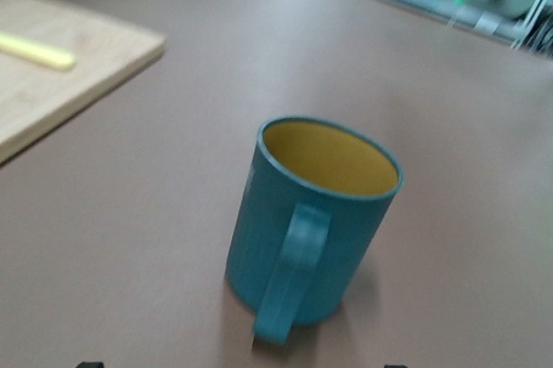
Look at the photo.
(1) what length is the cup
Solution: 12.0 centimetres
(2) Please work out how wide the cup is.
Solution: 7.1 centimetres
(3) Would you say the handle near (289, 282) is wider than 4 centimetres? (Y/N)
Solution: N
